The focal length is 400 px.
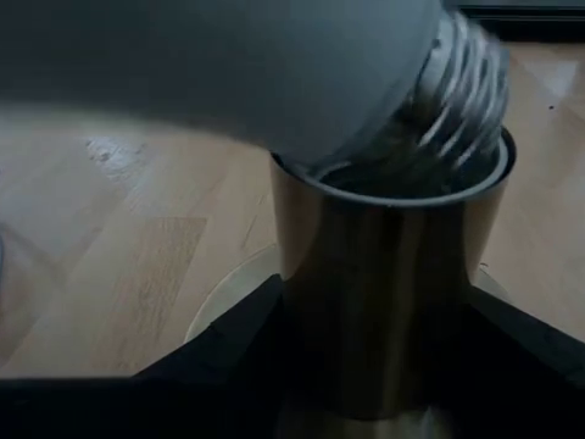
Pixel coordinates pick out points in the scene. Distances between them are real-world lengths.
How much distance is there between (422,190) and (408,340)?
30 mm

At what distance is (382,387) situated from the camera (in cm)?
8.2

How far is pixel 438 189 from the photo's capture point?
61 millimetres

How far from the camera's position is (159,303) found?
138mm

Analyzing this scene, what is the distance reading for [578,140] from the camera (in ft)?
0.70

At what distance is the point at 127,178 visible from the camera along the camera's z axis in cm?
20.0

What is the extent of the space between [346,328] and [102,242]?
126 mm

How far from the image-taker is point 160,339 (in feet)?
0.42

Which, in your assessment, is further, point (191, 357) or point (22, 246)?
point (22, 246)

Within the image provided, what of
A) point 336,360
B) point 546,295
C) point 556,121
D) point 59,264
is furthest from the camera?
point 556,121

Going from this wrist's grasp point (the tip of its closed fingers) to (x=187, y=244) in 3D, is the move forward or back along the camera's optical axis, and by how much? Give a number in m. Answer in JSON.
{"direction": "forward", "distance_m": 0.053}

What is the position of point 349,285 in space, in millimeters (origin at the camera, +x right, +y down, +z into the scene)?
(10, 11, 66)

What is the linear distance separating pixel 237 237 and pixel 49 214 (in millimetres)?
85

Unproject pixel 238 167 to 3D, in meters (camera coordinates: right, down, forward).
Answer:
(-0.027, -0.026, 0.205)

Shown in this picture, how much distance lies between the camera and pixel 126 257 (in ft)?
0.51

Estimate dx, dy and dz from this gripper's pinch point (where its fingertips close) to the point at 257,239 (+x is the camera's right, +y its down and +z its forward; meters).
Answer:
(-0.034, -0.012, 0.054)

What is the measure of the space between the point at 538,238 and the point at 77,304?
17.6 cm

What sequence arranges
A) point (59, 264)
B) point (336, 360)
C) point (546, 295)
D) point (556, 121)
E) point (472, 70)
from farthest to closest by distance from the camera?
point (556, 121) > point (59, 264) > point (546, 295) > point (336, 360) > point (472, 70)

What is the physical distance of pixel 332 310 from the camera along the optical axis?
71 mm

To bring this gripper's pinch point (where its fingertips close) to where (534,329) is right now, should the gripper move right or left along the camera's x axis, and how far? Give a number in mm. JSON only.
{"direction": "right", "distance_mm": 24}

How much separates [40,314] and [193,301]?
49 millimetres

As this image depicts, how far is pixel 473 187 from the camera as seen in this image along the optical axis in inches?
2.40

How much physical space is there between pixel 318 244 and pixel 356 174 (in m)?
0.01

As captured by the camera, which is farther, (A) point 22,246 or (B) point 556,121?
(B) point 556,121

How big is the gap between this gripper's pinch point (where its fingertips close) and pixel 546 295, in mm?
75

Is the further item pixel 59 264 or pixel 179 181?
pixel 179 181

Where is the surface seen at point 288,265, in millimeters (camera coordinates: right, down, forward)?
(-1, 9, 76)
